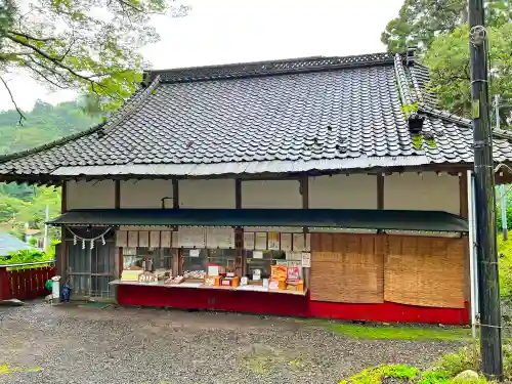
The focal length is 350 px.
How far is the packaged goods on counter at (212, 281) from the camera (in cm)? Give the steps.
Opposite edges: (204, 280), (220, 281)
Physical size ~ 38.1 cm
Size in the image = sqrt((220 - 204)**2 + (281 - 280)**2) = 16 px
Distance from the camera = focal length * physical size / size in the image = 350 * 38.1 / 16 = 833.4 cm
